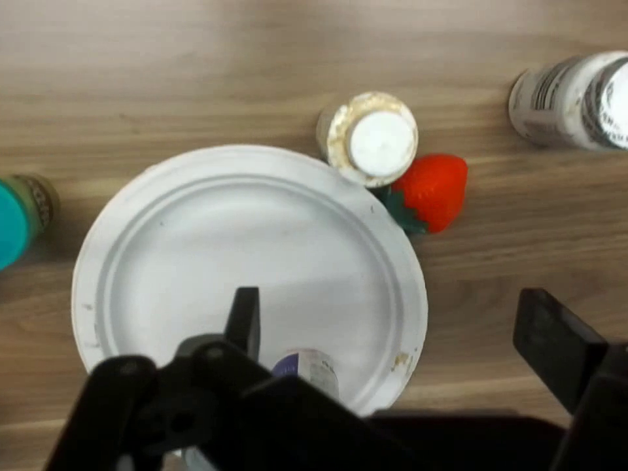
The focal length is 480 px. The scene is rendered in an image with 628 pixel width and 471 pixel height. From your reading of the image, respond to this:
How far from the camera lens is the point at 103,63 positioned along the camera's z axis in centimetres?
27.0

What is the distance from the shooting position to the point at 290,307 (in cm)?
31.5

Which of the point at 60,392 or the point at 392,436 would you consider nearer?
the point at 392,436

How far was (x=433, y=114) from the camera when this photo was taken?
291mm

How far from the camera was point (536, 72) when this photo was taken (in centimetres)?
27.2

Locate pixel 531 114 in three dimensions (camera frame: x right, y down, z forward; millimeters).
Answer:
(117, -65, 264)

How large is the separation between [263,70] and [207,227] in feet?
0.33

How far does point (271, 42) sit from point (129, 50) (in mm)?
80

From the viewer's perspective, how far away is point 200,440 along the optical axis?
115 mm

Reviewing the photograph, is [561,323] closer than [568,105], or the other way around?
[561,323]

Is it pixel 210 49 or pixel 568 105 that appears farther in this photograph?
pixel 210 49

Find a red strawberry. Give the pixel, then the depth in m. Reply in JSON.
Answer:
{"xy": [441, 186], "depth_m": 0.259}

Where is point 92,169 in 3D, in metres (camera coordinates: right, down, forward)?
(-0.133, -0.040, 0.285)

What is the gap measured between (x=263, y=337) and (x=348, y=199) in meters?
0.11

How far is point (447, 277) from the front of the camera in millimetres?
319

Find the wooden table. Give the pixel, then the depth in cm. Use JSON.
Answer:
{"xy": [532, 236], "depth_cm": 31.5}

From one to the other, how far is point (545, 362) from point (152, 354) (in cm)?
25.2

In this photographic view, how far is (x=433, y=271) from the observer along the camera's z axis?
0.32 meters

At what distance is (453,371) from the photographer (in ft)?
1.11
